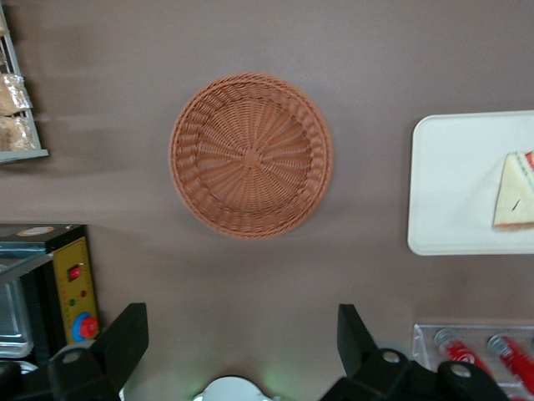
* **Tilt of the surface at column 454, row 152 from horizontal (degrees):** 1
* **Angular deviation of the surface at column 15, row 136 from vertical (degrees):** 83
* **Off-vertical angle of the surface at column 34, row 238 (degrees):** 3
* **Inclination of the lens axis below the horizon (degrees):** 77
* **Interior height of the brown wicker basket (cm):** 4.4
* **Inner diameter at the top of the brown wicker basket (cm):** 27.4
